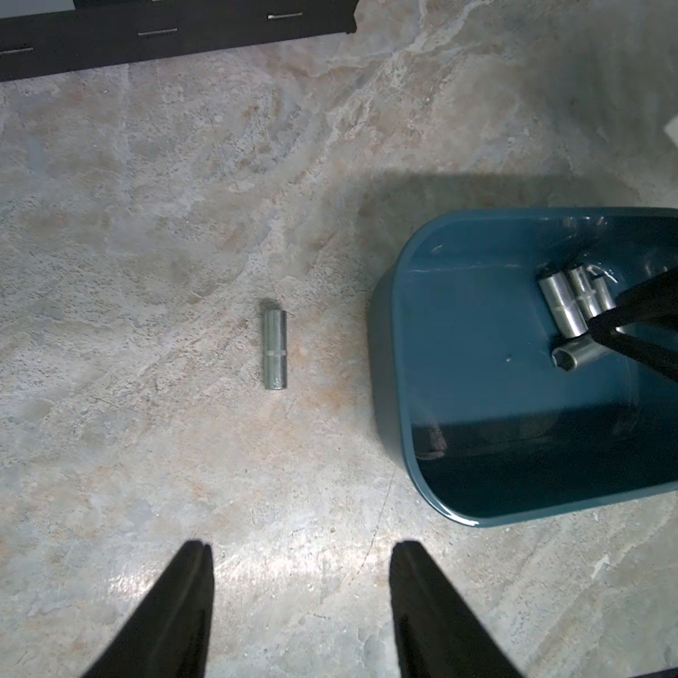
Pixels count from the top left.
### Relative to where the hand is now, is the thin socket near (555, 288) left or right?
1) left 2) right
2

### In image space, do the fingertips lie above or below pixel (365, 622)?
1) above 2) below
1

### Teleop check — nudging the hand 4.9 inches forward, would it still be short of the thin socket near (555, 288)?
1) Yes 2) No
1

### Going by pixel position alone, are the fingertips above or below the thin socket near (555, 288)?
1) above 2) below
2

